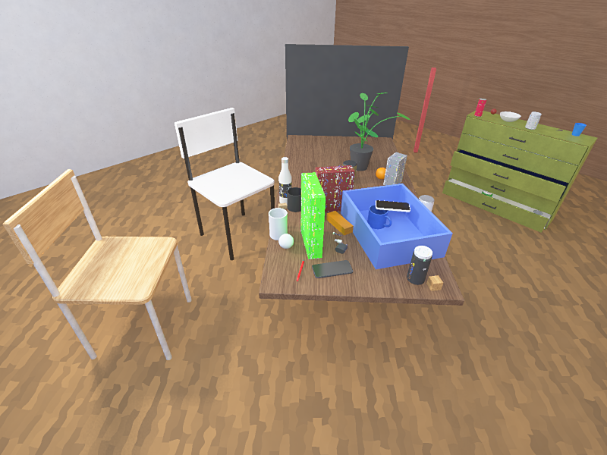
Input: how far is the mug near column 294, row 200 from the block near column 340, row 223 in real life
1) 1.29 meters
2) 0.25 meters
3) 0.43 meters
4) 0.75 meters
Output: 2
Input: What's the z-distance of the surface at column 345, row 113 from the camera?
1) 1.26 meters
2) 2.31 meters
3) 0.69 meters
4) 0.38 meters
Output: 2
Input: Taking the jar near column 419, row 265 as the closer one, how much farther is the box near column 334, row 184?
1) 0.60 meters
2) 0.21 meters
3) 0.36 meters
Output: 3
